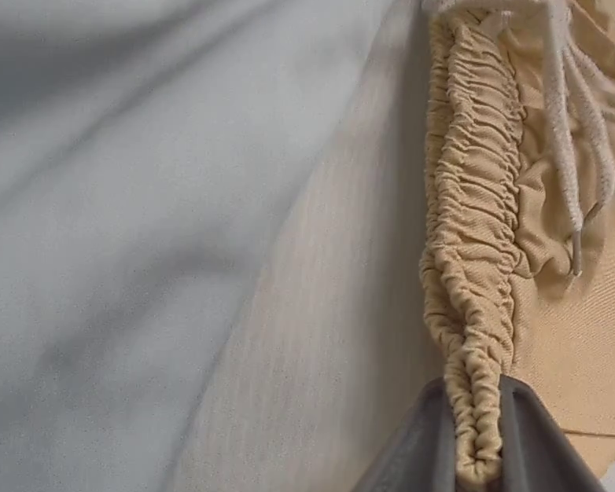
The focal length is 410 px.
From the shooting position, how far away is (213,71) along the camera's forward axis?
0.224 ft

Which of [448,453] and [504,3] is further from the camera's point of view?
[504,3]

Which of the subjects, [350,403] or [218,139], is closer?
[218,139]

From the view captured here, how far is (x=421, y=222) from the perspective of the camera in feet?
0.373

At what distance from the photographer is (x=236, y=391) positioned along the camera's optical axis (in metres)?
0.086

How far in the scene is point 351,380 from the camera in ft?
0.323

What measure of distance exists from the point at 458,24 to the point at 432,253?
0.070 metres

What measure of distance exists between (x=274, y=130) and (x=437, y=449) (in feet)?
0.213

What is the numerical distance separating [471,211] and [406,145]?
0.032 m

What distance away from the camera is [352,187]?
104mm

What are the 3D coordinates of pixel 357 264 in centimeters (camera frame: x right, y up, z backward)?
(1.2, -0.5, -10.2)

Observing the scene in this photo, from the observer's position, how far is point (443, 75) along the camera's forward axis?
0.351ft

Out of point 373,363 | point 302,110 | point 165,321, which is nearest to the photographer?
point 165,321

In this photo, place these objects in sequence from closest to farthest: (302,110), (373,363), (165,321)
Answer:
(165,321), (302,110), (373,363)

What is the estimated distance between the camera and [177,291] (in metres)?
0.062

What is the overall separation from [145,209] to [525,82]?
0.359 feet

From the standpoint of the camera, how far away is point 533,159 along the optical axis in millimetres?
105

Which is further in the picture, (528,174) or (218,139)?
(528,174)

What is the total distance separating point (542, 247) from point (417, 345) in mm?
46

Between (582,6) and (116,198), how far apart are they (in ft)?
0.646

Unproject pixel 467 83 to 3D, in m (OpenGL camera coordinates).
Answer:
(0.042, 0.045, -0.101)

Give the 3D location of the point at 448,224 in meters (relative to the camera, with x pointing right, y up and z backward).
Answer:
(0.033, 0.005, -0.093)

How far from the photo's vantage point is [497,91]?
0.333 ft
